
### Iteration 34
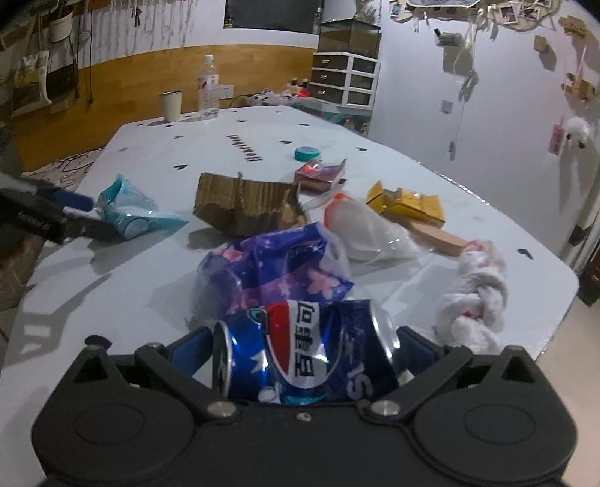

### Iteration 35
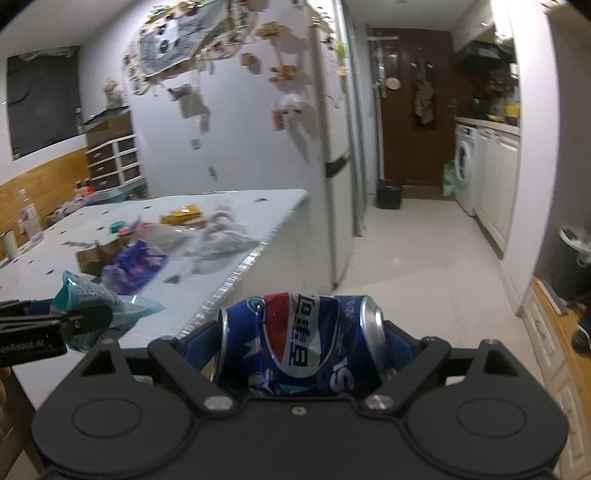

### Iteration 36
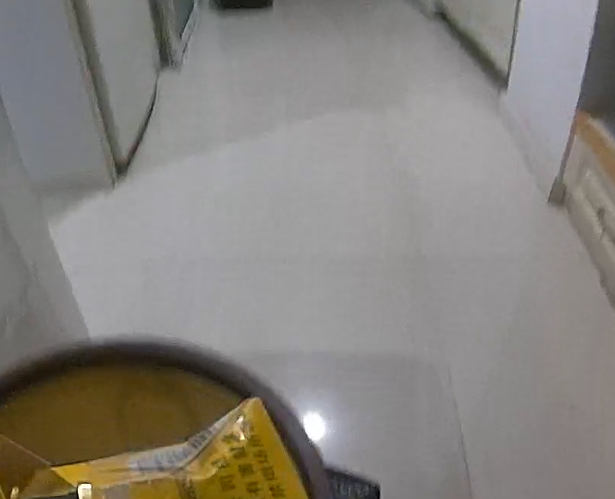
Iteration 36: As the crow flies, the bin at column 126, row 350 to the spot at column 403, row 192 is 1.071 meters.
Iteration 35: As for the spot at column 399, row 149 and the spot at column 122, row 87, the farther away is the spot at column 399, row 149.
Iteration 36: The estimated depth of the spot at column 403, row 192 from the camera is 1.318 meters.
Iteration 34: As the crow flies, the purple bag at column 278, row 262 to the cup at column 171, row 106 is 0.876 meters.
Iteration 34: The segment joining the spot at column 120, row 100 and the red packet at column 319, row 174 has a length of 1.585 meters.
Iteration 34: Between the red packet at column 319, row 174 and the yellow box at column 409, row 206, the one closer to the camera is the yellow box.
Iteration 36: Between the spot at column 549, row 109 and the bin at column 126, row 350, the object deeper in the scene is the spot at column 549, row 109.
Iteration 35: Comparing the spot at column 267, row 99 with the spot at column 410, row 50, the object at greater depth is the spot at column 410, row 50.
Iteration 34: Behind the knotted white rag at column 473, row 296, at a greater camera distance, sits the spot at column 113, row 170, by 0.266 meters.
